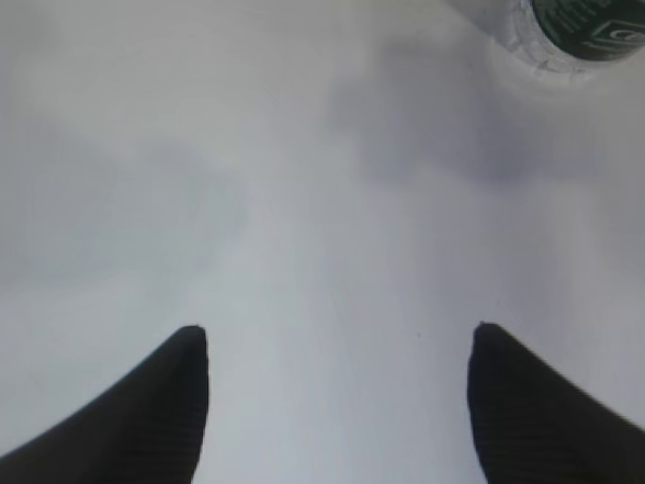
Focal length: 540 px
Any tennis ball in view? No.
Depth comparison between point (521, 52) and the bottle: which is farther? Point (521, 52).
